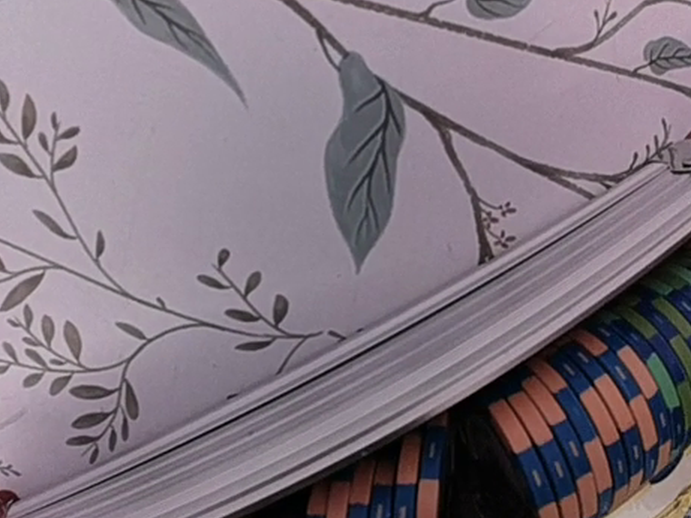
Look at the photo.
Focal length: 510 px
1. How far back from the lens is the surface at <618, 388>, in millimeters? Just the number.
77
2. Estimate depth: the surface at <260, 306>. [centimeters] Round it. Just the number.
10
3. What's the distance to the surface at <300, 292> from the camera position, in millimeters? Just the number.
99
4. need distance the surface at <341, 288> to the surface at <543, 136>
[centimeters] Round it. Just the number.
6
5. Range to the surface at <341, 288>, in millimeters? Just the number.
100
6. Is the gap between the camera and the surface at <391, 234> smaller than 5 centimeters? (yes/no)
No.
